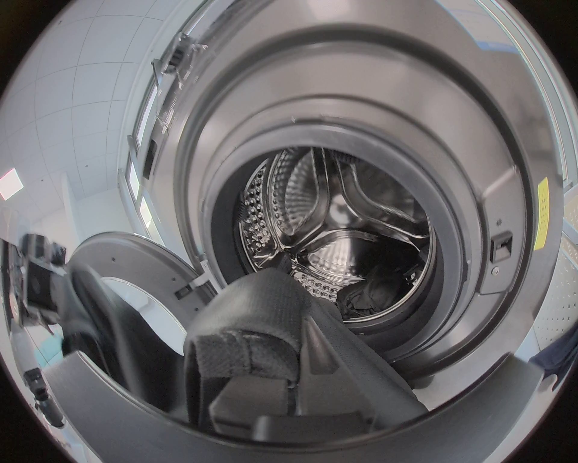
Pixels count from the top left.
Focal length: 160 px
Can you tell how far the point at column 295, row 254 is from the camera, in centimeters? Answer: ~54 cm
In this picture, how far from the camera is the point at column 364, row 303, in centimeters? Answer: ~27 cm
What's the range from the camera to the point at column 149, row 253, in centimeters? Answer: ~21 cm
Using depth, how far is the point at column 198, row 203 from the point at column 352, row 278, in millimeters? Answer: ~474 mm
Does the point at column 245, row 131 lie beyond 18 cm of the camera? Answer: no
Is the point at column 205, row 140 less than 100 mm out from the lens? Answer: no
